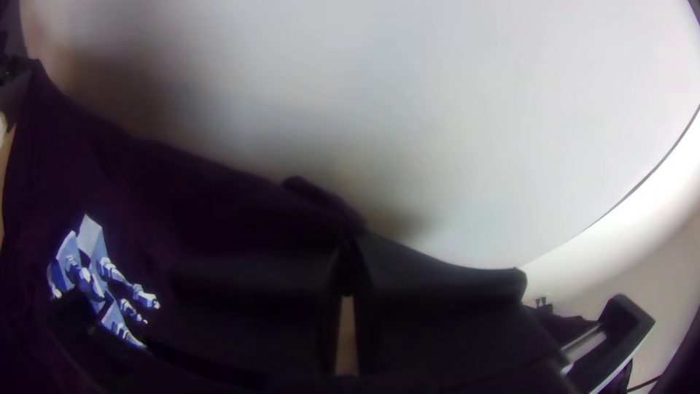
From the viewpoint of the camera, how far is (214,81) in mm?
294

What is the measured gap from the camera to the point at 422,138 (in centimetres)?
31.5

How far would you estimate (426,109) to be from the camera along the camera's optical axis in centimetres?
28.3

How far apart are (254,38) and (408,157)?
25.4cm

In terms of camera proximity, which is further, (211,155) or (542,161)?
(211,155)

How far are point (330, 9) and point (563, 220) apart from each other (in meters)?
0.576

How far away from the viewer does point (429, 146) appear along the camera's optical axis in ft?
1.061

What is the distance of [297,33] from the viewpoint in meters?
0.236

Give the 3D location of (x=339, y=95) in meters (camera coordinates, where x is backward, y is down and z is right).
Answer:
(-0.290, -0.085, -0.013)

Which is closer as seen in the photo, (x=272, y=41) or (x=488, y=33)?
(x=488, y=33)

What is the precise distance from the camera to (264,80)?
0.942ft

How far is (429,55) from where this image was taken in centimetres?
23.2

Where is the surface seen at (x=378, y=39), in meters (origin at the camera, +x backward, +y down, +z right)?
(-0.229, -0.129, 0.028)

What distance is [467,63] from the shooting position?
227 mm

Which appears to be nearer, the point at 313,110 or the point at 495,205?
the point at 313,110

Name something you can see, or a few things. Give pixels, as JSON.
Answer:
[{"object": "shirt", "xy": [181, 198]}]

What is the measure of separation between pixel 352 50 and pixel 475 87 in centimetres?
14.2

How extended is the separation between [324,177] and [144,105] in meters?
0.371
